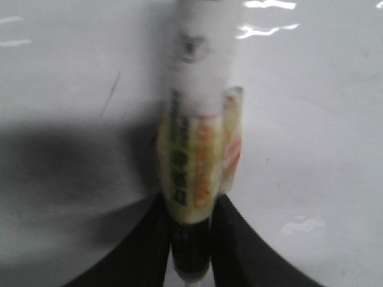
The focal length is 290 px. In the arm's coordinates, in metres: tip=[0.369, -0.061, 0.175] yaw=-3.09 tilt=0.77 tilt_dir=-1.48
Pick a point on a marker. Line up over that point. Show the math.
Marker: pixel (200, 150)
Where the gripper would land: (190, 215)
Gap right in the picture ≈ 0.002 m
Gap up in the picture ≈ 0.011 m
Picture right, in the arm's axes = (cos(yaw), sin(yaw)) = (cos(-3.09), sin(-3.09)) = (-0.999, -0.052)
Picture up, in the arm's axes = (-sin(yaw), cos(yaw)) = (0.052, -0.999)
Move = gap right × picture right + gap up × picture up = 0.002 × (-0.999, -0.052) + 0.011 × (0.052, -0.999) = (-0.001, -0.011) m
Goal = tip + move = (0.369, -0.061) + (-0.001, -0.011) = (0.368, -0.072) m
Length of the move = √((-0.001)² + (-0.011)²) = 0.011 m
Already lined up (within 0.02 m)? 0.011 < 0.02, so yes
